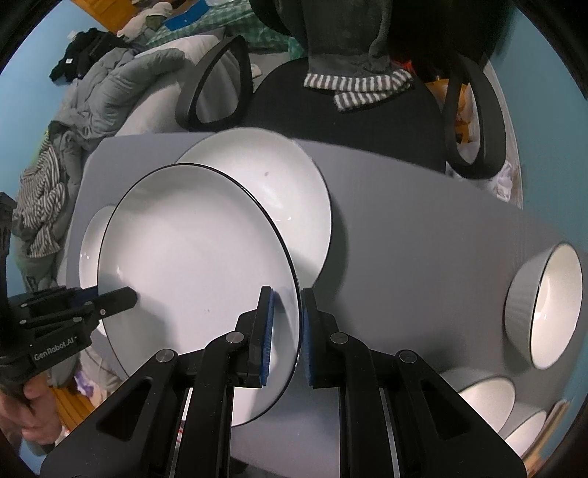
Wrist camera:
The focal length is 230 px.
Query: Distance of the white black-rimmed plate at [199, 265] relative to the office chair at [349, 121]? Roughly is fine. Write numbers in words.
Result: Four hundred twenty-four millimetres
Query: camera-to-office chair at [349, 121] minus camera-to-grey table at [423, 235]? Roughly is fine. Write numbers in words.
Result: Two hundred fifty-three millimetres
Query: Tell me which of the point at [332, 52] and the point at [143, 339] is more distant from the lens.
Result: The point at [332, 52]
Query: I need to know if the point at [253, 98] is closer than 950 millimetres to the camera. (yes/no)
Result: Yes
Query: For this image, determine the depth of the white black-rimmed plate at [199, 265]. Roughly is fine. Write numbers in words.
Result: One hundred forty-two millimetres
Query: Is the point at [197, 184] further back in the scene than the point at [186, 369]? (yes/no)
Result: Yes
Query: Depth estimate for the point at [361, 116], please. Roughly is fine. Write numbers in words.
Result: Four hundred nine millimetres
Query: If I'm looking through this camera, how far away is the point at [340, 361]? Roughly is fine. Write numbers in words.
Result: Sixty-nine millimetres
